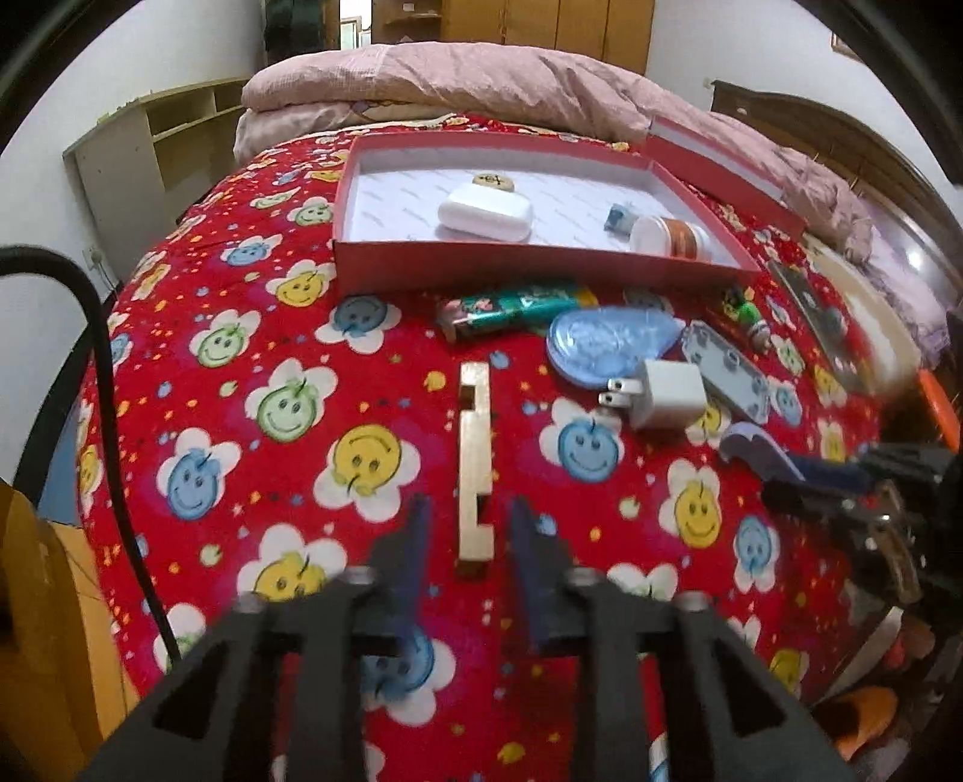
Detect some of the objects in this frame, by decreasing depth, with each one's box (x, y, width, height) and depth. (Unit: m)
1. red cardboard box: [333, 131, 427, 164]; 0.200 m
2. white plastic bottle: [630, 217, 82, 45]; 0.179 m
3. gray plastic case: [681, 321, 88, 105]; 0.172 m
4. green tube: [437, 283, 161, 60]; 0.162 m
5. blue correction tape: [547, 306, 137, 84]; 0.158 m
6. white power adapter: [599, 360, 109, 69]; 0.133 m
7. wooden block: [458, 362, 36, 210]; 0.113 m

